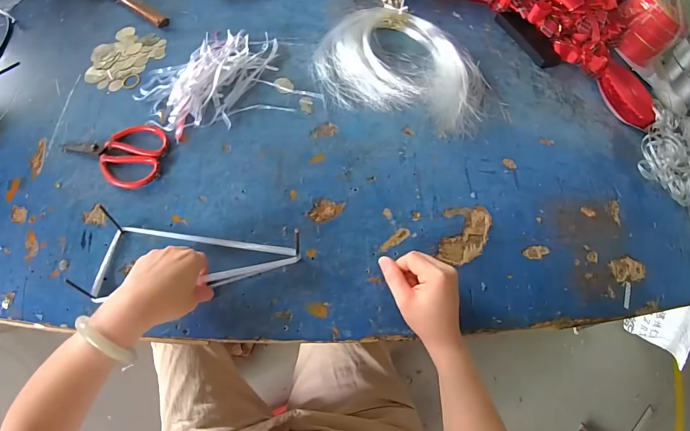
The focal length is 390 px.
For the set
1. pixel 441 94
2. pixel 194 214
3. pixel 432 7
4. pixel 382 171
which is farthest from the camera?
pixel 432 7

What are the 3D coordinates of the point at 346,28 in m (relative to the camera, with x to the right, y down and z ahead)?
(0.008, -0.317, 0.604)

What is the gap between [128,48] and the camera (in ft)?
1.74

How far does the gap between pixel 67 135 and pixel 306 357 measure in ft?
1.67

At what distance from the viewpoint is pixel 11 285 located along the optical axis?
35.2cm

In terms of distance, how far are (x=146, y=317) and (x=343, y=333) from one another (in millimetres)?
213

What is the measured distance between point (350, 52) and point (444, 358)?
45.1 centimetres

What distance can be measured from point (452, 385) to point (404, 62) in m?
0.47

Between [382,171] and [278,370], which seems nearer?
[382,171]

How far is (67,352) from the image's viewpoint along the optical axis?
0.24 m

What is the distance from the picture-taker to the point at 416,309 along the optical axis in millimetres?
382

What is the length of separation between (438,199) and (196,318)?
1.093ft

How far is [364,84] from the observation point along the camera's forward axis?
543mm

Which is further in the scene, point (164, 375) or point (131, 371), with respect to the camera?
point (131, 371)

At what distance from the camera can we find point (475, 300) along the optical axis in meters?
0.45

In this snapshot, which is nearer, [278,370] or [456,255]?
[456,255]

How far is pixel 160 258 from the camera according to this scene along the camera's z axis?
1.080 feet

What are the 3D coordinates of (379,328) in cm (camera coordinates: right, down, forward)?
(4.0, 12.7, 42.2)

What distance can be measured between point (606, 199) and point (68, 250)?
2.673 feet

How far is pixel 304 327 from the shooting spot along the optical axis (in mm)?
407

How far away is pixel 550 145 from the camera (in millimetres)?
582

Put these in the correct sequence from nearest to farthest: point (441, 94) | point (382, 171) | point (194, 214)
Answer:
point (194, 214) → point (382, 171) → point (441, 94)

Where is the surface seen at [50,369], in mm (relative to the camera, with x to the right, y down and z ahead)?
(-237, 123, 229)
